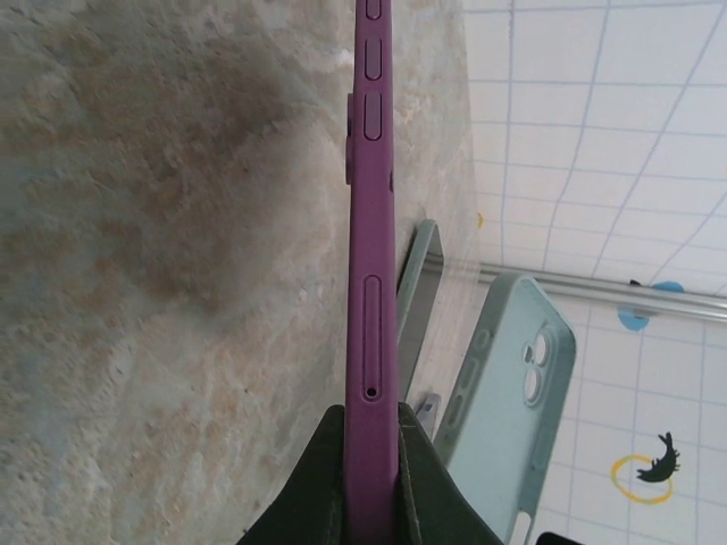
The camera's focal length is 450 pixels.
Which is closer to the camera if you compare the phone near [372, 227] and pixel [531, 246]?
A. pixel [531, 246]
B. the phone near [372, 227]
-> B
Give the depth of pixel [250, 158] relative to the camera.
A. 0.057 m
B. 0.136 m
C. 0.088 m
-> B
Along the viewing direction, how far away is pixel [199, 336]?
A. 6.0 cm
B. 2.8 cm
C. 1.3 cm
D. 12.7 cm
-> D
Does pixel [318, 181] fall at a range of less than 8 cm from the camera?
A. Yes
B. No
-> B
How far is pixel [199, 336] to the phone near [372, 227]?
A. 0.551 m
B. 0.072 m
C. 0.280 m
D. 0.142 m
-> B
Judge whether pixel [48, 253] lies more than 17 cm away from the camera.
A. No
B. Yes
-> A
